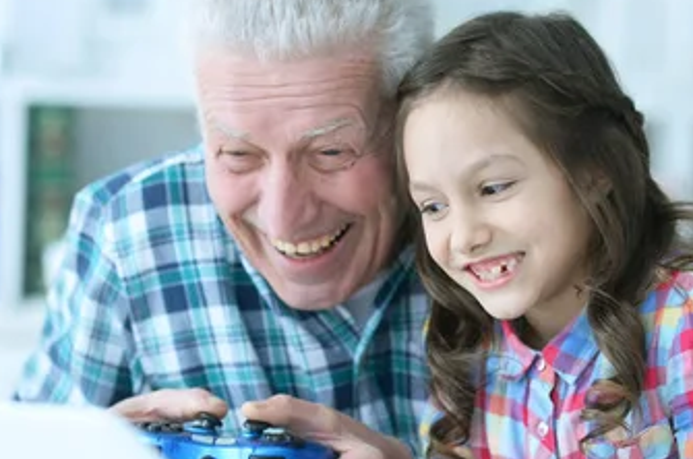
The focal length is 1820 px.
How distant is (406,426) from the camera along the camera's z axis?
1.86 m

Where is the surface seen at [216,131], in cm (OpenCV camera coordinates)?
(-12, -9, 169)

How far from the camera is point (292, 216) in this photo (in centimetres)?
167

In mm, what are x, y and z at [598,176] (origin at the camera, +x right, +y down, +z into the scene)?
(213, -44, 1543)

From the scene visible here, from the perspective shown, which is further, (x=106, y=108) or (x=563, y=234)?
(x=106, y=108)

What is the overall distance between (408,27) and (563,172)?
0.30 metres

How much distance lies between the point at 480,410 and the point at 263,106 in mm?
338

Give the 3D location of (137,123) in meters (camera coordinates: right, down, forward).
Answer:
(-0.46, -0.23, 4.01)

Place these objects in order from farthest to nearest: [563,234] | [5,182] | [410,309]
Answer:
1. [5,182]
2. [410,309]
3. [563,234]

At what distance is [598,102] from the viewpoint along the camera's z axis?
1564 millimetres

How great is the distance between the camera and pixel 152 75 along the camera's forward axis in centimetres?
393

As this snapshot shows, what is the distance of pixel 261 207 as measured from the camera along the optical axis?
1.70m

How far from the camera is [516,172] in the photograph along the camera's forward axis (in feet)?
4.94

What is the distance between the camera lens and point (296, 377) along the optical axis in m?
1.86

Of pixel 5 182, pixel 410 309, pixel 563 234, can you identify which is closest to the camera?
pixel 563 234

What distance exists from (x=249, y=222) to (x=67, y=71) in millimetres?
2167

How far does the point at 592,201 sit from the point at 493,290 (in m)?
0.11

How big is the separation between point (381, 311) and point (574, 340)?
335 millimetres

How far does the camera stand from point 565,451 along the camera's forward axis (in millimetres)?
1532

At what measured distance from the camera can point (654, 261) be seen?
4.97 feet

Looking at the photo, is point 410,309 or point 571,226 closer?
point 571,226

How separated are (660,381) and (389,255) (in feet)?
1.42
